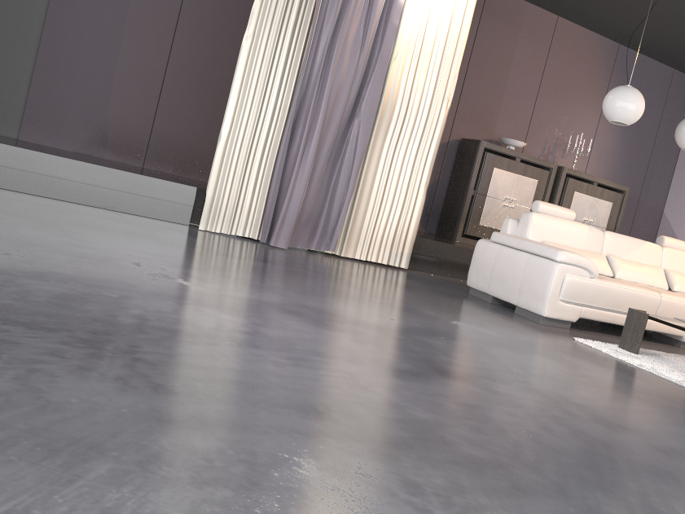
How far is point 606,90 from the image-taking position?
8376 millimetres

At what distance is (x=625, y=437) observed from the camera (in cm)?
248

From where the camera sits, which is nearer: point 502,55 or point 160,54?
point 160,54

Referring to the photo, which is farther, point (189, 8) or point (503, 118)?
point (503, 118)

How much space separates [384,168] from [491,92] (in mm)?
2340

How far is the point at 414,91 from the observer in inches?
236

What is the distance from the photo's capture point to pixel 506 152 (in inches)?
293

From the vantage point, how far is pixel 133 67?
240 inches

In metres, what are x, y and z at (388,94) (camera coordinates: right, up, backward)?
(0.38, 1.34, -5.87)

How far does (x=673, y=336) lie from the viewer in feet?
18.6

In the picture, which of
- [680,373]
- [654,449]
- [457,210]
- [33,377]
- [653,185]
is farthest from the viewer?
[653,185]

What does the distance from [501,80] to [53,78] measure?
4491mm

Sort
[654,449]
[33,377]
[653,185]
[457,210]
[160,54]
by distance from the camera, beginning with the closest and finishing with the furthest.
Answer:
[33,377]
[654,449]
[160,54]
[457,210]
[653,185]

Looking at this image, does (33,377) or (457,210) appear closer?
(33,377)

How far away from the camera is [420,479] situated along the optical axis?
167 centimetres

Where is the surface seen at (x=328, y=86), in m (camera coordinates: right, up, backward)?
(-0.10, 1.29, -5.43)

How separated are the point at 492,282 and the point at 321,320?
2522mm

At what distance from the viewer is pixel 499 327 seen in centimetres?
430

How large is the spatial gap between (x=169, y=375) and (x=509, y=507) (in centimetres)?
93

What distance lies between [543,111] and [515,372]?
558 cm

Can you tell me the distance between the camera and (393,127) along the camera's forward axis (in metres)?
5.96

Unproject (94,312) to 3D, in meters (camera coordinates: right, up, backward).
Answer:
(-0.81, -0.18, -2.40)

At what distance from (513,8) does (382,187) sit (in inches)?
119
